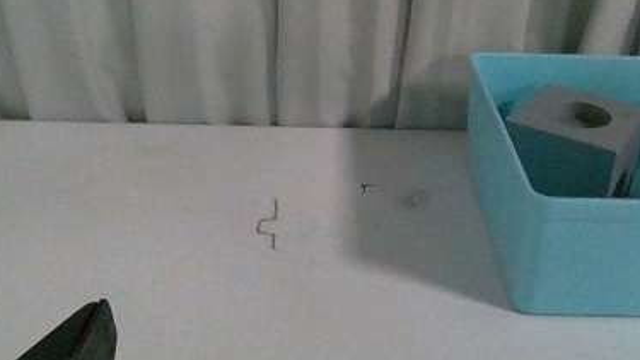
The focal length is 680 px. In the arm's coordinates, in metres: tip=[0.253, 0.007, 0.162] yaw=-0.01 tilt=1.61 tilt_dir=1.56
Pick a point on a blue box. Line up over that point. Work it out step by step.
Blue box: at (576, 241)
Spot straight below the gripper: below the image
Offset right in the image ≈ 0.164 m
Offset up in the image ≈ 0.278 m
Image right, in the arm's axes = (cos(yaw), sin(yaw)) = (cos(-0.01), sin(-0.01)) = (1.000, -0.010)
Image up, in the arm's axes = (-sin(yaw), cos(yaw)) = (0.010, 1.000)
Move = offset right × image right + offset up × image up = 0.164 × (1.000, -0.010) + 0.278 × (0.010, 1.000) = (0.167, 0.276) m
New position = tip + move = (0.253, 0.007) + (0.167, 0.276) = (0.420, 0.283) m
Distance to move = √(0.167² + 0.276²) = 0.323 m
Lined up already (within 0.02 m)? 0.323 ≥ 0.02, so no
